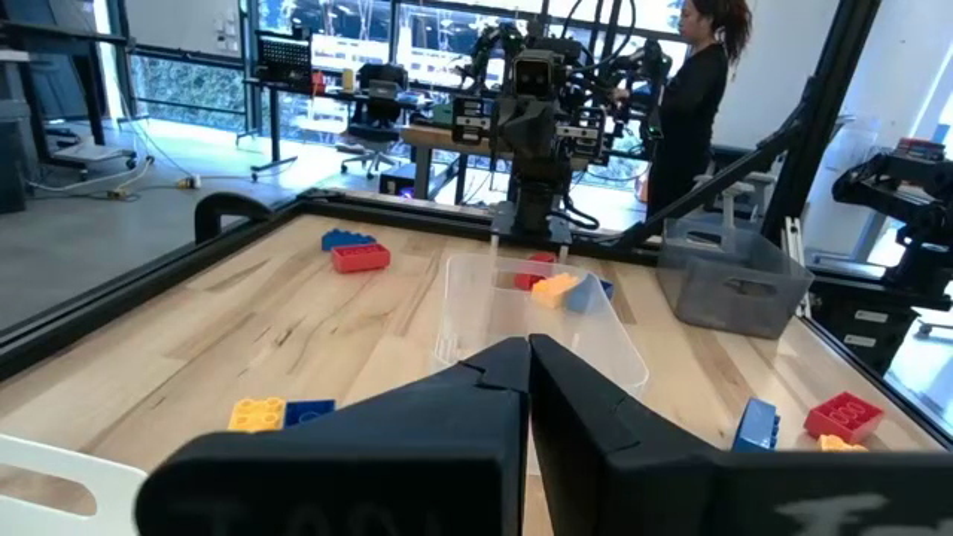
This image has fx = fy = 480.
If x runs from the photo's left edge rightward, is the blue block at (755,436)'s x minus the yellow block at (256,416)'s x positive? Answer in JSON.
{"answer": "yes"}

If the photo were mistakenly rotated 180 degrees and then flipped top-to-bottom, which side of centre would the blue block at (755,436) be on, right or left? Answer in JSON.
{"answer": "left"}

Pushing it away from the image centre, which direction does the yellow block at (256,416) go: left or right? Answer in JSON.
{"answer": "left"}

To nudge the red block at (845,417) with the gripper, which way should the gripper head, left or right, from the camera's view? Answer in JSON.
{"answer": "right"}

